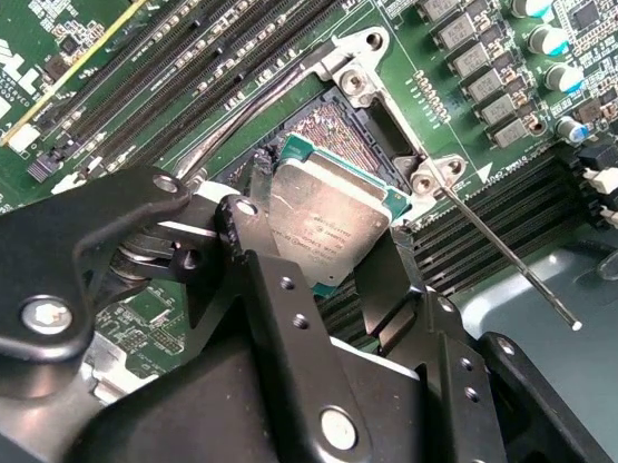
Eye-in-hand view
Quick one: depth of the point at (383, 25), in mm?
142 mm
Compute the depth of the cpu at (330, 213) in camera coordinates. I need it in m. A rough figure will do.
0.14 m
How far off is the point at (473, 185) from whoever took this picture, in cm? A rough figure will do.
17 cm
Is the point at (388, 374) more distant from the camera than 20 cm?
no
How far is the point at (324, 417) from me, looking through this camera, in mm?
63 mm
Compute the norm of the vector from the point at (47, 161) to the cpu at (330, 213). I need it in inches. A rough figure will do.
4 in
